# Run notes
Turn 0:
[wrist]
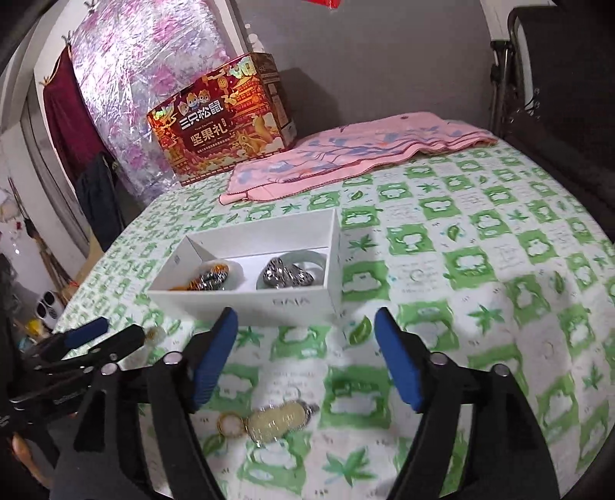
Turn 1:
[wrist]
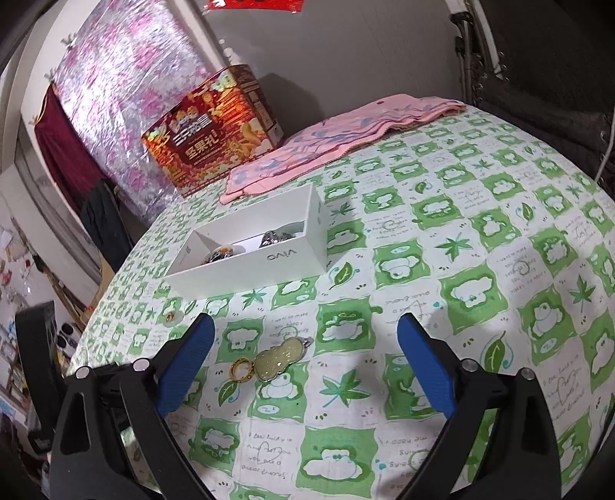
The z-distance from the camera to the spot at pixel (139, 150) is 72.3 centimeters.
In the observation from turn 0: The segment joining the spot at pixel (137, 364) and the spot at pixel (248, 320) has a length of 14.5 centimeters.
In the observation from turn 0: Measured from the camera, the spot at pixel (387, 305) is 16.7 centimeters away.
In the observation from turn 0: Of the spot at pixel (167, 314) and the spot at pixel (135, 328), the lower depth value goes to the spot at pixel (135, 328).
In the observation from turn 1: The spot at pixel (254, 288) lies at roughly 23.0 centimeters from the camera.
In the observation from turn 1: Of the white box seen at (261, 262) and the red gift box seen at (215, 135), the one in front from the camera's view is the white box.
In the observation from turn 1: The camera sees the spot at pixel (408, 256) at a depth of 17.8 centimeters.
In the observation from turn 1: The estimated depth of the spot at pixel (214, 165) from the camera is 63.7 centimeters.
